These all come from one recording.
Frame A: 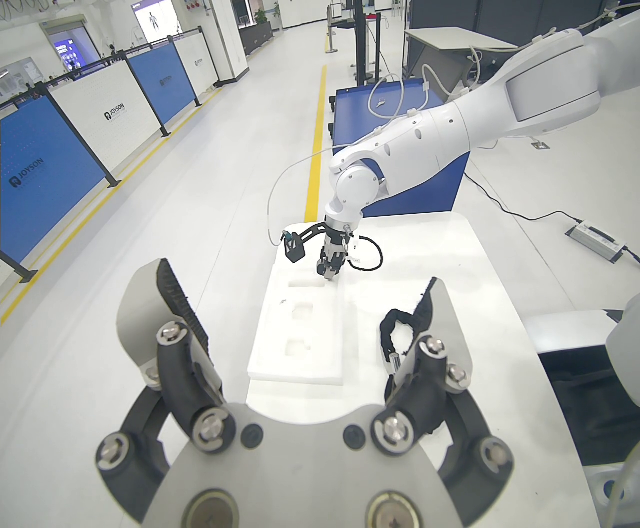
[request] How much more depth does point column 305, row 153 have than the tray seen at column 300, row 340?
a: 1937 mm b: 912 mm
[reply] a
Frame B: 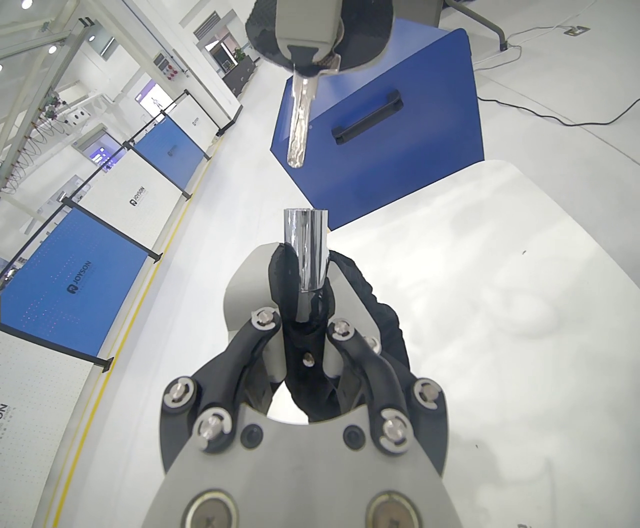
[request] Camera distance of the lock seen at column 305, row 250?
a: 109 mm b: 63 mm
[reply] a
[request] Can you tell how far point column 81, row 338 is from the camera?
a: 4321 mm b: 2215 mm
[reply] b
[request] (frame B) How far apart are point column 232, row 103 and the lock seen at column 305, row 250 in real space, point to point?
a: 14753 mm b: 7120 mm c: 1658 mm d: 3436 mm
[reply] b
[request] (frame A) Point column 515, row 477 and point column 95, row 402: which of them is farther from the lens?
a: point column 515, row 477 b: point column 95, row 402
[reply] b
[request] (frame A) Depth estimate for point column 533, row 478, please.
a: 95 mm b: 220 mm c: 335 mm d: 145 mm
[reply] c
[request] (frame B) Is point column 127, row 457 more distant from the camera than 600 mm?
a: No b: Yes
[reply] b
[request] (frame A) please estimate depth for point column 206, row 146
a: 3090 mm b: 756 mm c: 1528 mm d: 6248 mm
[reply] a
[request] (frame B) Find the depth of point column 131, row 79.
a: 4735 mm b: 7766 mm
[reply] a
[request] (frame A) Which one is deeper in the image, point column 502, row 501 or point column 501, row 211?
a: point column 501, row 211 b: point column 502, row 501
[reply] a
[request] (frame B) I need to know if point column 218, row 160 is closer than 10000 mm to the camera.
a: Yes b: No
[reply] a
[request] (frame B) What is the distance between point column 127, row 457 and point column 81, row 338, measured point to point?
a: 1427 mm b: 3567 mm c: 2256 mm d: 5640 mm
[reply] a
